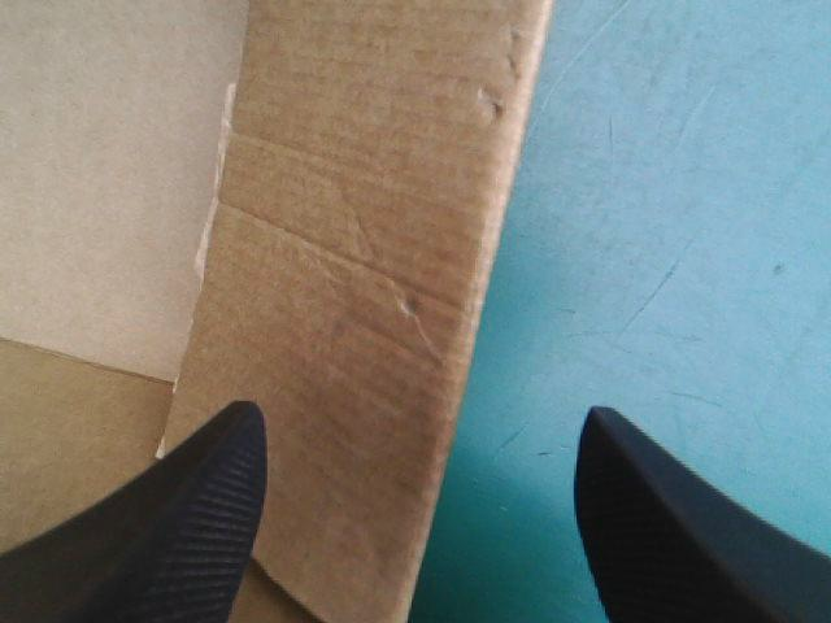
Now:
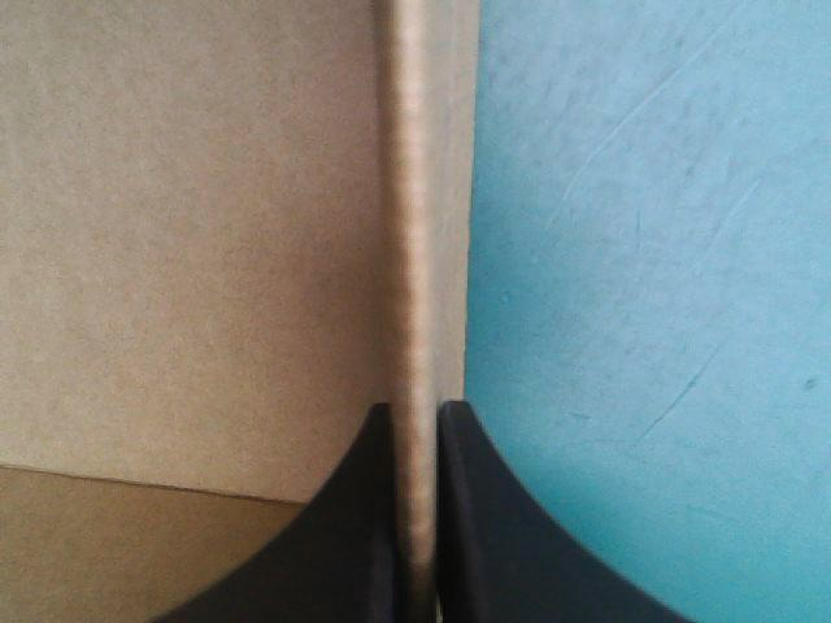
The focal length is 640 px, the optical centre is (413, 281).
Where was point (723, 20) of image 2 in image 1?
out of view
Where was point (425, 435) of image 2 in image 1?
moved
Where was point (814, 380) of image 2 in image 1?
[782, 266]
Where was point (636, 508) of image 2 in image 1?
[625, 396]
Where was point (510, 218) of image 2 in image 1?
hidden
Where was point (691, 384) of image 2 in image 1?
[667, 276]
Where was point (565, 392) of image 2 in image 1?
[554, 289]
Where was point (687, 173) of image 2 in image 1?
[651, 81]
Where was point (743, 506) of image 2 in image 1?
[724, 390]
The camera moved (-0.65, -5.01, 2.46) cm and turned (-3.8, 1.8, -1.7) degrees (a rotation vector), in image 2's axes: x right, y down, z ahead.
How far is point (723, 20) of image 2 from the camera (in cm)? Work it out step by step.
Match in image 1: out of view, so can't triangulate
Estimated depth ≈ 19.3 cm
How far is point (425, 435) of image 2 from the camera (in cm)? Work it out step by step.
Match in image 1: it moved, so can't triangulate
Estimated depth ≈ 9.9 cm
